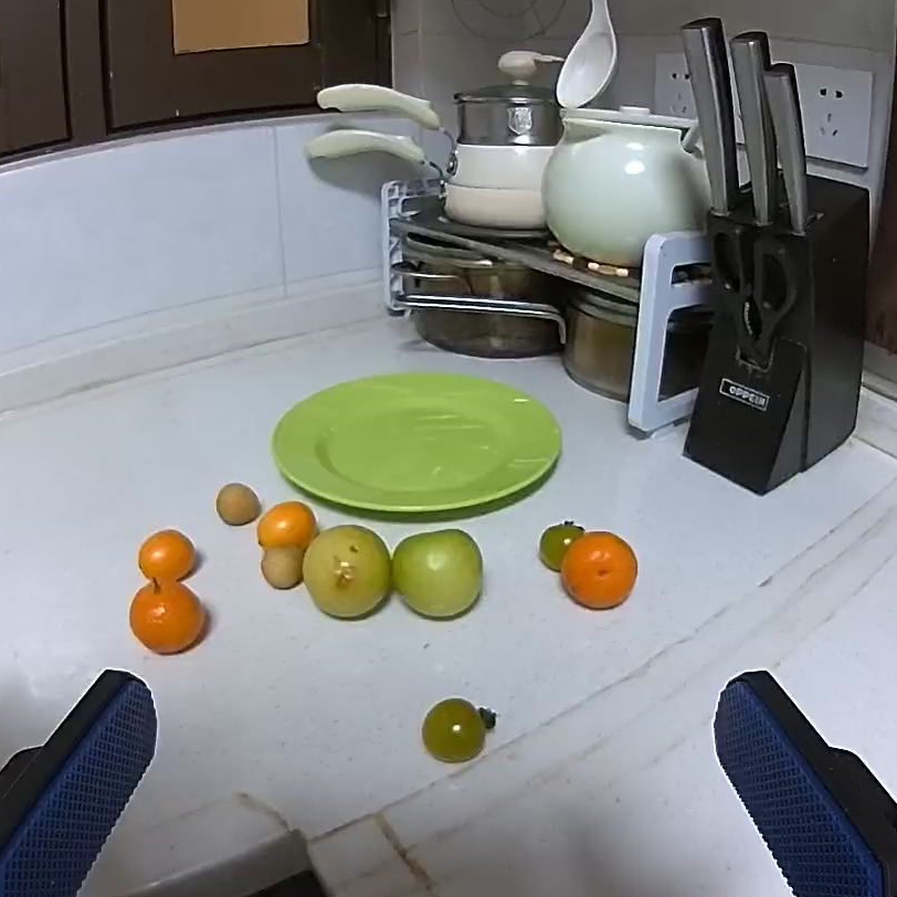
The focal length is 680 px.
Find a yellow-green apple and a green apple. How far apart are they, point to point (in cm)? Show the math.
Yellow-green apple: at (348, 571), depth ~ 34.9 cm
Green apple: at (438, 571), depth ~ 34.9 cm
Gap across the image ~ 4.6 cm
Depth gap = 34.9 - 34.9 = 0.0 cm
Straight-line distance = sqrt(gap across the image**2 + depth gap**2) = sqrt(4.6**2 + 0.0**2) = 4.6 cm
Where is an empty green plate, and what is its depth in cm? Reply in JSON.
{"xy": [414, 443], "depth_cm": 53.7}
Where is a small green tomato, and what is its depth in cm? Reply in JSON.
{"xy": [456, 727], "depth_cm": 28.1}
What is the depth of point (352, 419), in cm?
57.2
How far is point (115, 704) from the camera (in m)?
0.091
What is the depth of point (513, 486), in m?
0.453
